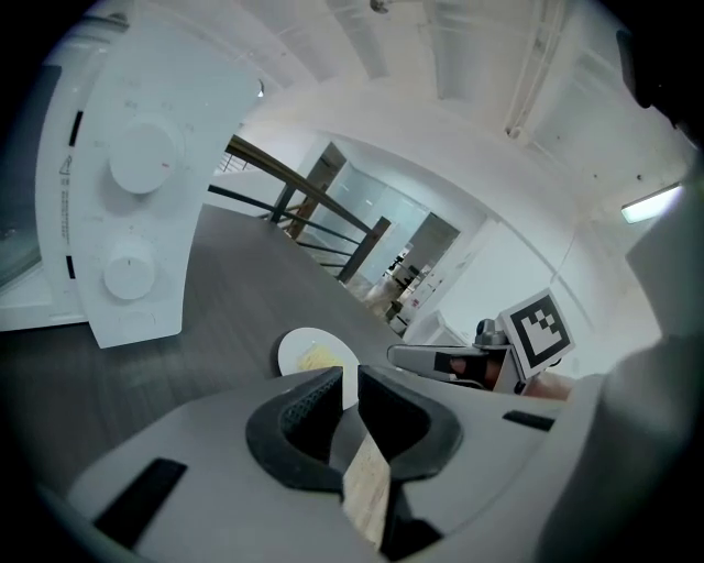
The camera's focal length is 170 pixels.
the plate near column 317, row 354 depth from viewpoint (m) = 0.28
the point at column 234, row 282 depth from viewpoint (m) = 0.30
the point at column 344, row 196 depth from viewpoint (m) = 4.55
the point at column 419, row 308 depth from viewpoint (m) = 2.87
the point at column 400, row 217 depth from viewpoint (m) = 4.05
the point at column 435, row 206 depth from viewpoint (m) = 3.42
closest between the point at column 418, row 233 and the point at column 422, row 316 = point at column 422, row 316
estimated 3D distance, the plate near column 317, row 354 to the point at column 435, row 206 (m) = 4.24
